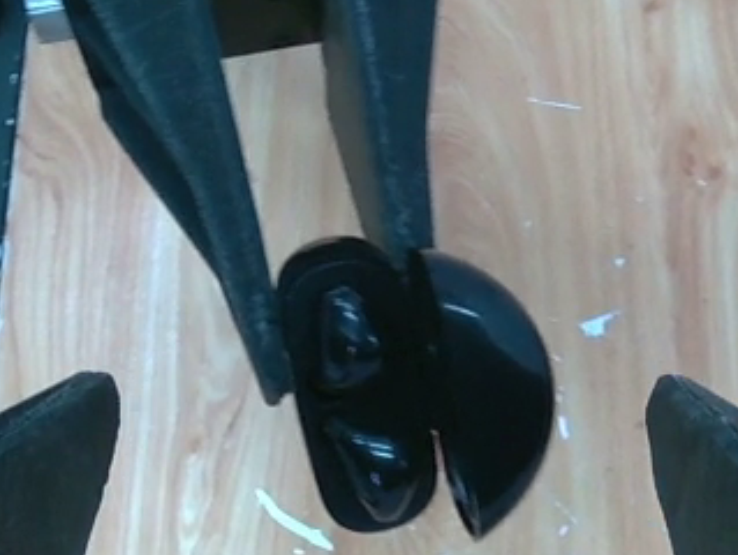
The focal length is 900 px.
<question>In three-dimensional space, how far apart are pixel (581, 442) and pixel (595, 426) in inches? Just the number.</question>
<answer>0.3</answer>
<question>Give the depth of pixel (449, 373) relative to the camera. [inches] Just the number.</question>
<answer>5.0</answer>
<question>Tell me how far into the scene pixel (225, 505) sits, measured from the camera. [inches] Just the number.</question>
<answer>12.8</answer>
<question>How long would a straight line from pixel (449, 373) to pixel (394, 456) be in inches? Just the number.</question>
<answer>0.8</answer>
<question>Report the depth value at pixel (394, 456). [inches] Just the number.</question>
<answer>5.4</answer>
<question>At what distance from the camera does pixel (174, 234) appear in inches? Just the number.</question>
<answer>13.7</answer>
